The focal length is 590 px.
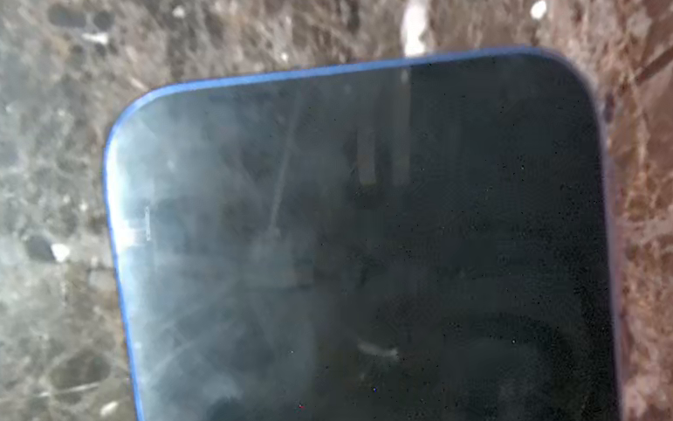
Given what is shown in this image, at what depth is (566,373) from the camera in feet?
0.267

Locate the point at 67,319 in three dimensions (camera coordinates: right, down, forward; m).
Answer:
(-0.047, 0.019, 0.110)

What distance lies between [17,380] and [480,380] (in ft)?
0.271

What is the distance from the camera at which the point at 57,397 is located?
110 millimetres

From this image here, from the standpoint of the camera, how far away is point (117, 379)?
0.111 m

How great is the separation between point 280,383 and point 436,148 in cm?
3.8

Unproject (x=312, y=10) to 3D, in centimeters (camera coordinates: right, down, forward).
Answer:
(-0.4, -3.3, 11.3)

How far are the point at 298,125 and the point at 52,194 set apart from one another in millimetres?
52

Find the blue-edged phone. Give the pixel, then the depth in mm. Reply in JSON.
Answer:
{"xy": [363, 326], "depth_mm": 82}

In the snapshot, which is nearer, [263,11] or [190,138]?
[190,138]

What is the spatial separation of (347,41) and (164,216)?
0.050 metres

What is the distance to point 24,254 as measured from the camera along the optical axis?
0.358 ft

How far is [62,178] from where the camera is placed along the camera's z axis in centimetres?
11.0

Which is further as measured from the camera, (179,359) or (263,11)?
(263,11)

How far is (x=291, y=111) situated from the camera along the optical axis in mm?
83

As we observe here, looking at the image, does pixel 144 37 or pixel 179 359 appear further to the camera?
pixel 144 37

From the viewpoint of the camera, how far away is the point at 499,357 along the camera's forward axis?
8.2 cm

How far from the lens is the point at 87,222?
0.110 m
